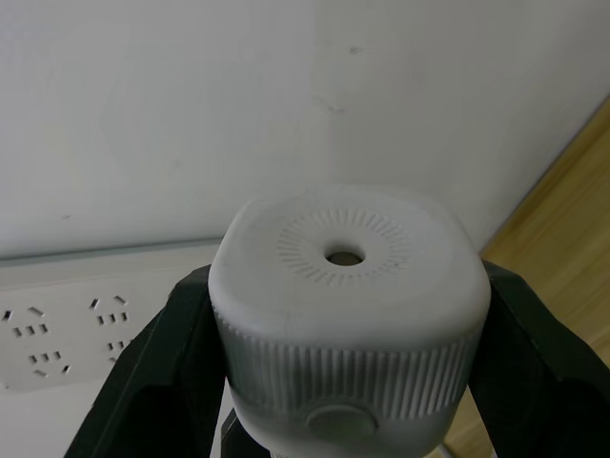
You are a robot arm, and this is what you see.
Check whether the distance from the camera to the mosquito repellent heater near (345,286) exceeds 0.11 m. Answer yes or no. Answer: no
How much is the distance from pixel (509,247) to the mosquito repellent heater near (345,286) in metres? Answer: 0.271
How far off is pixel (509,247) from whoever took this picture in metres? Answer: 0.292
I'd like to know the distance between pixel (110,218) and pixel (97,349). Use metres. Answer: 0.084
